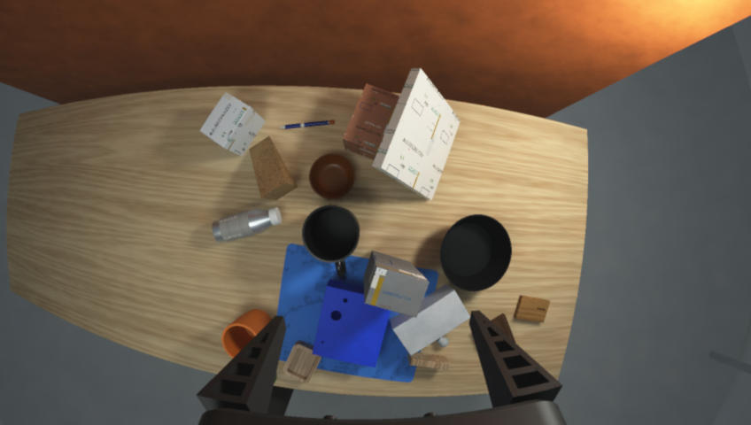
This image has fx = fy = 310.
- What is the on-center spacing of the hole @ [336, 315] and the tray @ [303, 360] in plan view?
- roughly 133 mm
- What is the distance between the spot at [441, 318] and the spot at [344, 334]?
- roughly 167 mm
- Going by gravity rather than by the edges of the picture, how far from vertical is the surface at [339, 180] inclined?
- roughly 88 degrees
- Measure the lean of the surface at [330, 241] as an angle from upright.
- roughly 90 degrees
